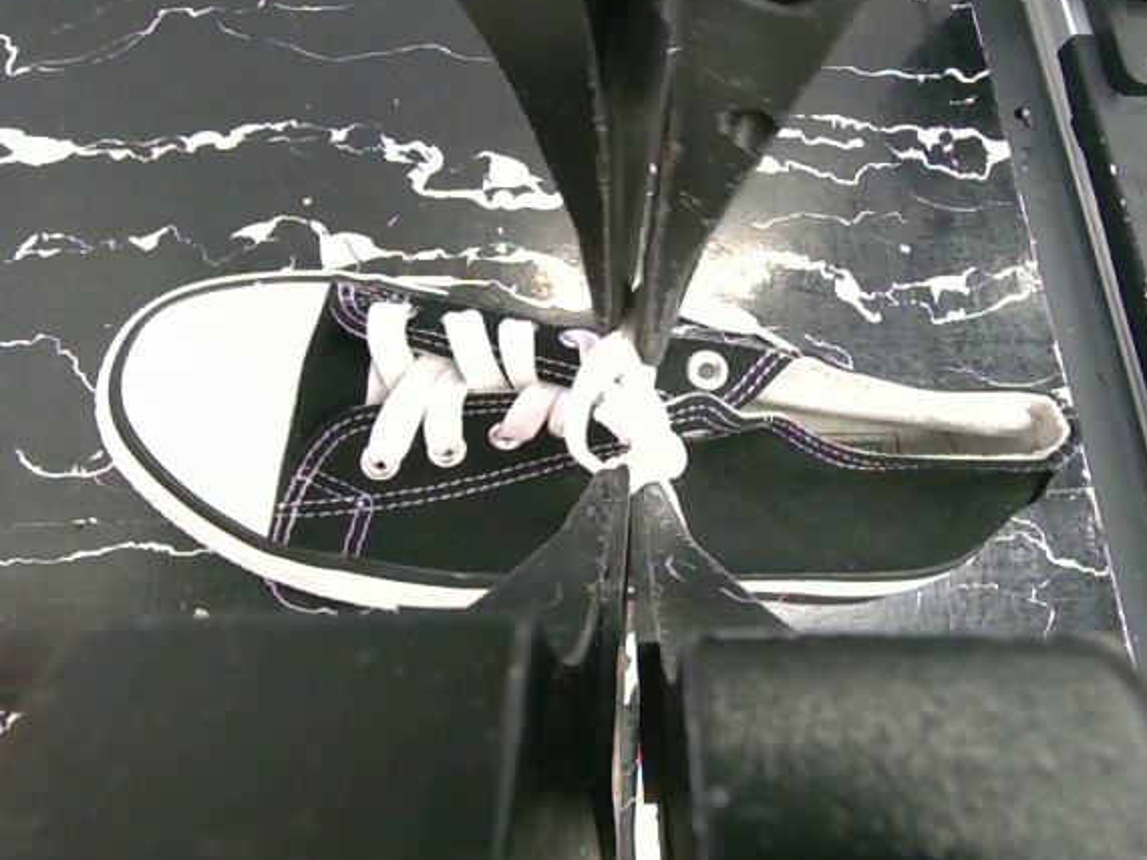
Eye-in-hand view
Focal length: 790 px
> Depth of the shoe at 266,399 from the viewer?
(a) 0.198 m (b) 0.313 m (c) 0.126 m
a
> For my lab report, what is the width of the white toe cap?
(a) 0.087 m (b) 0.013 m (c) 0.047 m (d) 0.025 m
c
